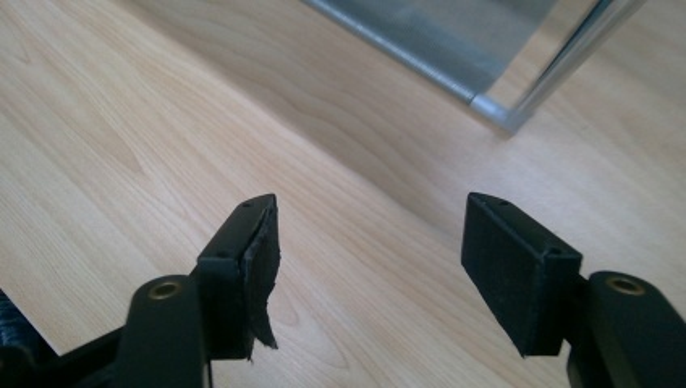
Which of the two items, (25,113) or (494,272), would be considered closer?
(494,272)

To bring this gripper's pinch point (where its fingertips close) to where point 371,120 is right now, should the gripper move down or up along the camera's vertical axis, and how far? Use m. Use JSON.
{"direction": "up", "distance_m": 0.058}

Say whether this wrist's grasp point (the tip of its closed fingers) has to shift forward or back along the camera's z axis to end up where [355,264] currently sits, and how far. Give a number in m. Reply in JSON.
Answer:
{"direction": "forward", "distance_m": 0.113}

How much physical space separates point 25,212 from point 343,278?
0.776 feet

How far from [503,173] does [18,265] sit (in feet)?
1.11

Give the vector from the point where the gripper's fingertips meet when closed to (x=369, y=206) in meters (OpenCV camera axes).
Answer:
(0.009, 0.002, 0.120)

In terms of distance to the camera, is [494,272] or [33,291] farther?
[33,291]

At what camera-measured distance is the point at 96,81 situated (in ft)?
0.89

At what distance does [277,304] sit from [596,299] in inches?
7.47

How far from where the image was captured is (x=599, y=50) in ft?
0.80

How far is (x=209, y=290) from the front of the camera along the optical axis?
0.07 meters

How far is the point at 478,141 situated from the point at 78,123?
11.58 inches

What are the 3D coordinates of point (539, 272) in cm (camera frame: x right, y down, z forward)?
(3.9, 1.5, 6.9)

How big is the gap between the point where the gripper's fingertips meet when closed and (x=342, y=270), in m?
0.12

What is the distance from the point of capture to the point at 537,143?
0.762 feet

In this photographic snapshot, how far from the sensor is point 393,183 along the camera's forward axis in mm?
235

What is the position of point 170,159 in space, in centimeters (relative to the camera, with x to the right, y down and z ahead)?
(-12.4, -2.5, 25.2)

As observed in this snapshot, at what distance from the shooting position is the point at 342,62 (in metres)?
0.26

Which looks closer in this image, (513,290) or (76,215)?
(513,290)

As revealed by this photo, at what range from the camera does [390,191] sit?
23.3 cm

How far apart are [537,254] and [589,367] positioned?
21mm

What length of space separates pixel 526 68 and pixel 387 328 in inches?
7.85

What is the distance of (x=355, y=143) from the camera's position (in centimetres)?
24.3

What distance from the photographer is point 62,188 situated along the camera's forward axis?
255 millimetres

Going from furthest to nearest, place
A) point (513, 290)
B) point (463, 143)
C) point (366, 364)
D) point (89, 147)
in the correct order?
point (89, 147) → point (463, 143) → point (366, 364) → point (513, 290)

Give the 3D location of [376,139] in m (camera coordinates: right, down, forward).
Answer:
(0.023, -0.037, 0.242)

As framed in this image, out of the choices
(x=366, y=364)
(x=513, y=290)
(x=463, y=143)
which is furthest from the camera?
(x=463, y=143)
